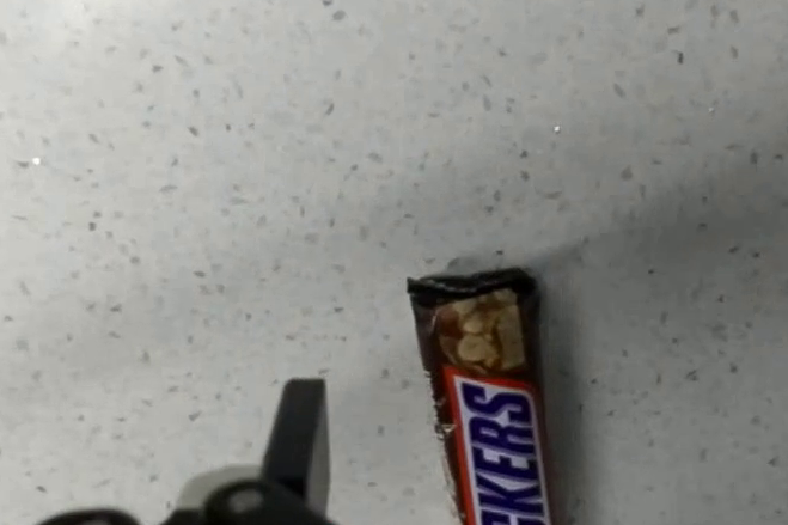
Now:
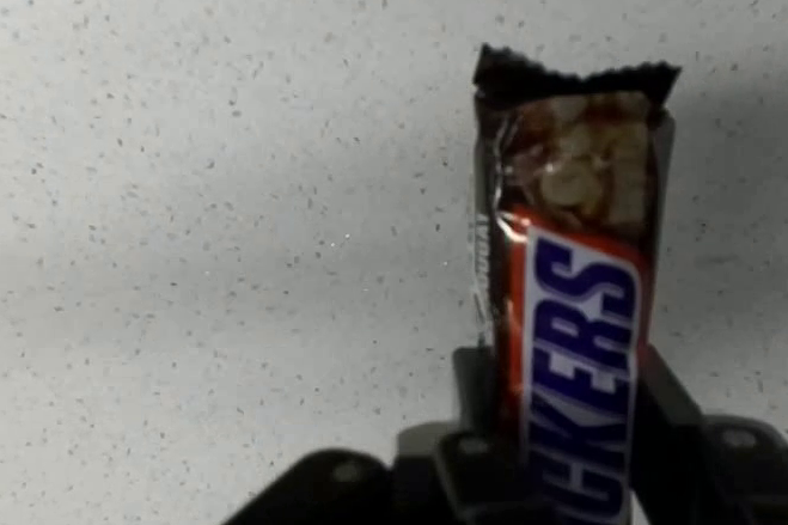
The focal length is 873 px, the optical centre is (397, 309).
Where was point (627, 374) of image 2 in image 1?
on the gripper
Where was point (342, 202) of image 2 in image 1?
[533, 81]
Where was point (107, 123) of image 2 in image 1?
[167, 110]
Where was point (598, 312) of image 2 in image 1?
moved
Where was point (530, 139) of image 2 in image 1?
moved
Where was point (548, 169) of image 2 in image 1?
moved
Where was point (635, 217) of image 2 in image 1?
moved
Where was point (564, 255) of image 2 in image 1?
moved
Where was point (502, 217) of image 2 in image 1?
moved
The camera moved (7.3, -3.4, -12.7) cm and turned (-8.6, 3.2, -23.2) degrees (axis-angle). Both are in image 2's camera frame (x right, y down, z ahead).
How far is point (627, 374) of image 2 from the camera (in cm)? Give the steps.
Same point in image 1: it moves with the camera, so can't triangulate
Depth ≈ 14.2 cm
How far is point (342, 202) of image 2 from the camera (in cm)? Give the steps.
Same point in image 1: (533, 81)
Lens distortion: small
Without the rotation = (533, 81) rotated by (8.6, -3.2, 23.2) degrees = (598, 8)
Parallax in x = 598 − 342 = 256 px
Pixels from centre = 598 − 397 = 201 px
Depth = (focal length × move right − pixels from centre × move ahead) ÷ parallax = (873 × 7.3 − 201 × (-12.7)) ÷ 256 = (6372.9 − (-2552.7)) ÷ 256 = 8925.6 ÷ 256 = 34.9 cm
